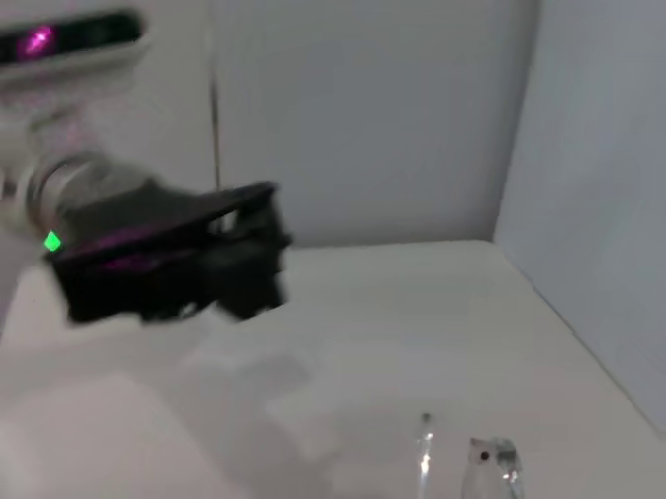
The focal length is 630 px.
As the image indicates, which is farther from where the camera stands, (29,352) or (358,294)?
(358,294)

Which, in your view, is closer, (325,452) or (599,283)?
(325,452)

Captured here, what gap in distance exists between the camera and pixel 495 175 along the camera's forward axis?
814 millimetres

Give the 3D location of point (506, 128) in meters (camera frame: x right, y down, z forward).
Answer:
(0.205, -0.151, 0.779)

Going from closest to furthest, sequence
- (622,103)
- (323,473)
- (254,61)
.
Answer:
(323,473), (622,103), (254,61)

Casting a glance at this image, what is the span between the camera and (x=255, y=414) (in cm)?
56.6

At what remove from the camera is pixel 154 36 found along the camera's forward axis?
0.653 metres

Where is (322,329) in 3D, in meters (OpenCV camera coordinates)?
(-0.019, 0.084, 0.676)

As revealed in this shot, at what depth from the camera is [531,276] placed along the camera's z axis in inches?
30.43

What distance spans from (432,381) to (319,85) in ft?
1.136

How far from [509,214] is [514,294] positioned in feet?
0.350

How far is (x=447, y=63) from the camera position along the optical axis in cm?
72.2

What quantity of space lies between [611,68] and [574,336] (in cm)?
28.7

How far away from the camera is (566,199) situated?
2.264ft

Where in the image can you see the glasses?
[489, 457]

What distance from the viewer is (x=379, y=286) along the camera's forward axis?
2.478 feet

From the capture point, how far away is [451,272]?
0.794 metres
